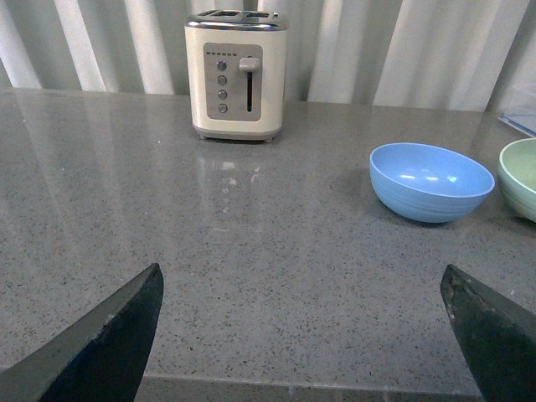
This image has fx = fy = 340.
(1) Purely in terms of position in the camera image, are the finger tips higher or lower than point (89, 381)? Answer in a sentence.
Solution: The finger tips are higher in the camera image.
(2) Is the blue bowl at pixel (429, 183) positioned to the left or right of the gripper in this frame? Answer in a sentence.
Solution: For alignment with the blue bowl at pixel (429, 183), the direction of travel is right.
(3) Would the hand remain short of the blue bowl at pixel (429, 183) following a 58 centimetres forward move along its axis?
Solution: No
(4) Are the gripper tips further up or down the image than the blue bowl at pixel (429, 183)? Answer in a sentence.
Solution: In the image, the gripper tips appear further down.
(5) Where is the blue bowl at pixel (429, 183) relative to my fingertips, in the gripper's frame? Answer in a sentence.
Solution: In the end effector's own frame, reaching the blue bowl at pixel (429, 183) takes a move of 19.9 centimetres to the right, 12.0 centimetres down and 30.7 centimetres forward.
